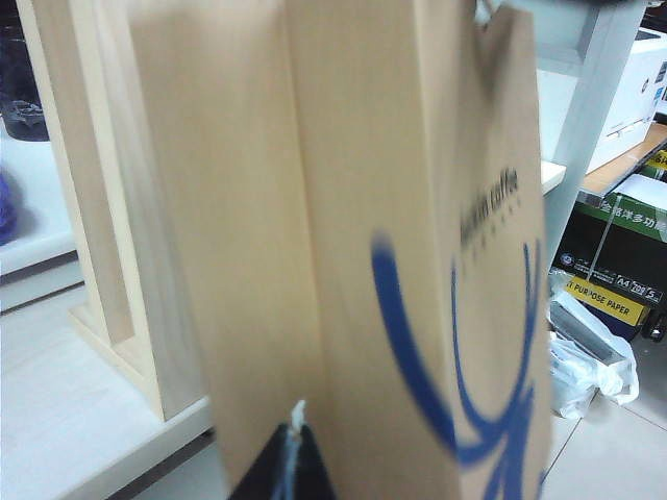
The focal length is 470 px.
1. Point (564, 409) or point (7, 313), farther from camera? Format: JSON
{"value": "point (564, 409)"}
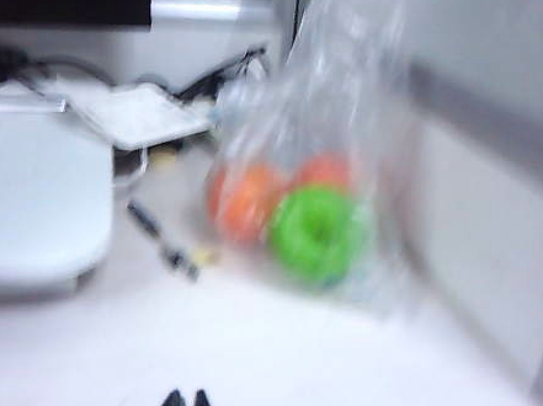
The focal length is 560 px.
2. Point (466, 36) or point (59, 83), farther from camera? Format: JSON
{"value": "point (59, 83)"}
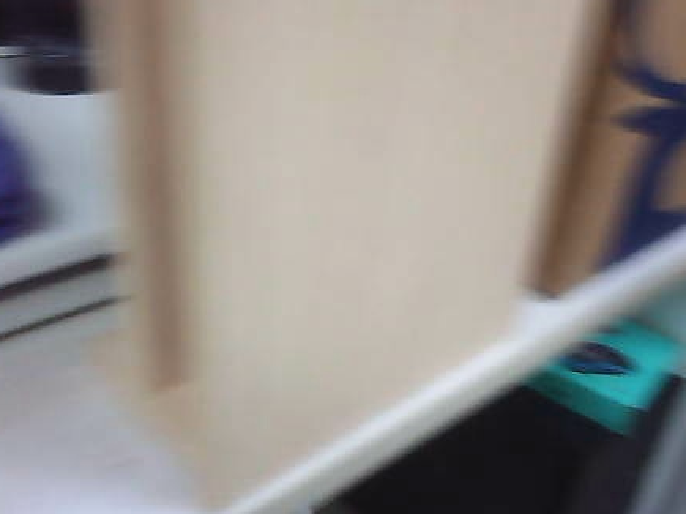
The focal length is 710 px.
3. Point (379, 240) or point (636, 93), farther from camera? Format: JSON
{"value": "point (636, 93)"}
